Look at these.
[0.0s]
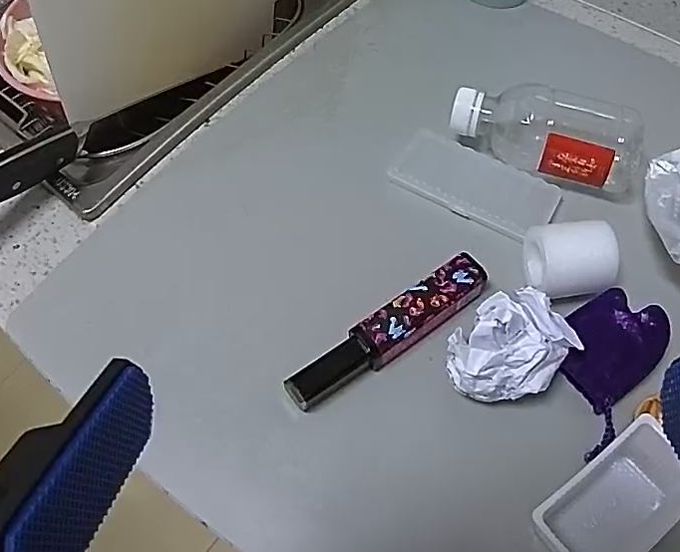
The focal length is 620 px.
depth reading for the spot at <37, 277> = 0.374 m
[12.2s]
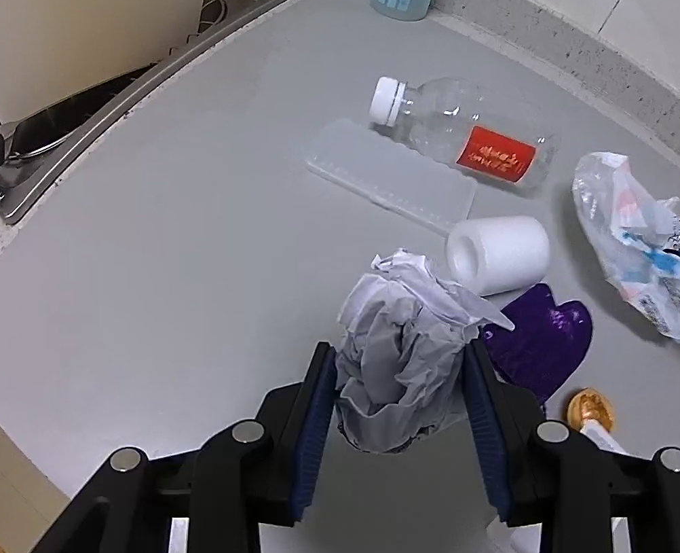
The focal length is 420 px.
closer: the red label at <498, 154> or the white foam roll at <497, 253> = The white foam roll
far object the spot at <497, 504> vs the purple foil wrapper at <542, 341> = The purple foil wrapper at <542, 341>
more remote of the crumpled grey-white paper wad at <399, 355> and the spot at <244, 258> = The spot at <244, 258>
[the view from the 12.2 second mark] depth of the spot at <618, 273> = 0.217 m
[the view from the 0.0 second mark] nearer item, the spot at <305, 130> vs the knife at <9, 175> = The knife at <9, 175>
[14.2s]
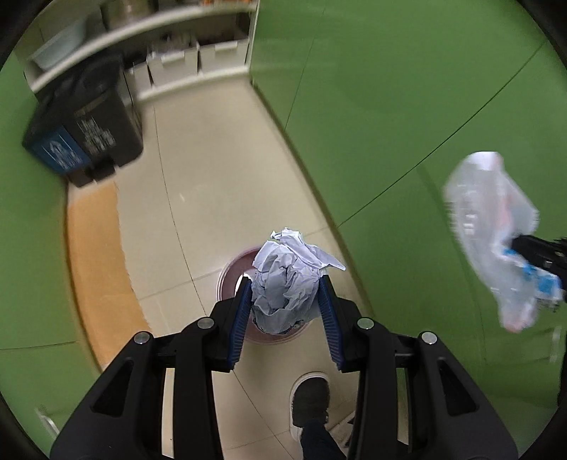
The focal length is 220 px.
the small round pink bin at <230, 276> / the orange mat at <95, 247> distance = 0.548 m
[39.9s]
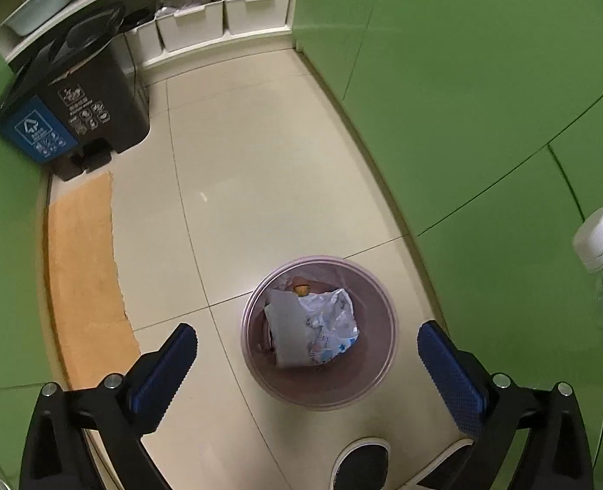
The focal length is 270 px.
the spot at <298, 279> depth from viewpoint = 0.401 m
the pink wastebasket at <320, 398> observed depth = 0.335 m
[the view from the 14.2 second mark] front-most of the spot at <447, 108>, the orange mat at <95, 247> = The spot at <447, 108>
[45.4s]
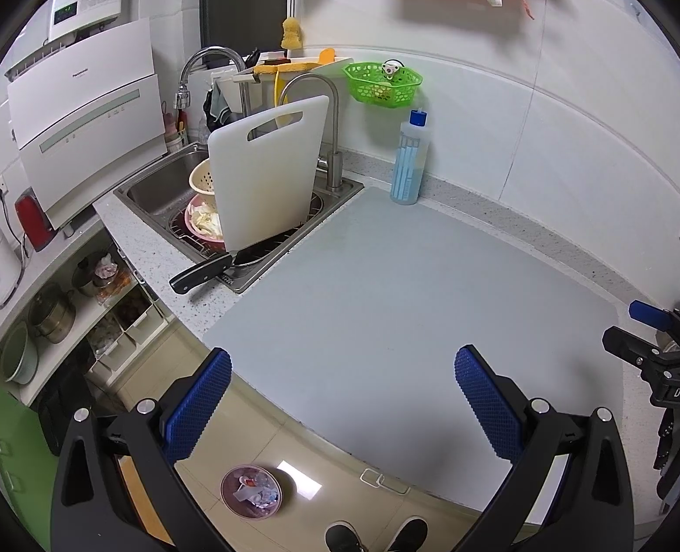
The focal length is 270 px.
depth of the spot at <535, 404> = 0.062 m
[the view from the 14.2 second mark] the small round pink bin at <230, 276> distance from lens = 0.443 m
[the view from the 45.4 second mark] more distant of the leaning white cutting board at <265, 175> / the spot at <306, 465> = The spot at <306, 465>
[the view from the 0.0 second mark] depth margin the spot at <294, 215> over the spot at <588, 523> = 0.113 m
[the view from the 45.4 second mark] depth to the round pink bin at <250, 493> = 0.704 m
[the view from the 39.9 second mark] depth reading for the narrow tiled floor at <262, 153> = 0.633 m
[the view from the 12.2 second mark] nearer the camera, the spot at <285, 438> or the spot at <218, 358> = The spot at <285, 438>
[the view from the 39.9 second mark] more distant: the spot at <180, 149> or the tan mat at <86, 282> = The spot at <180, 149>
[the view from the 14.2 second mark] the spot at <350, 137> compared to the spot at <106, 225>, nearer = The spot at <350, 137>
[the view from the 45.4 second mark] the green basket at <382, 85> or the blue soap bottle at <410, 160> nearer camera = The green basket
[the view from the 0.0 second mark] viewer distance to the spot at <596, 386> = 0.304 m
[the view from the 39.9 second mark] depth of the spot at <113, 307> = 0.492 m
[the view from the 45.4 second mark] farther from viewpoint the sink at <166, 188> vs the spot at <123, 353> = The spot at <123, 353>
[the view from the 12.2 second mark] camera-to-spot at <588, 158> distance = 0.239 m
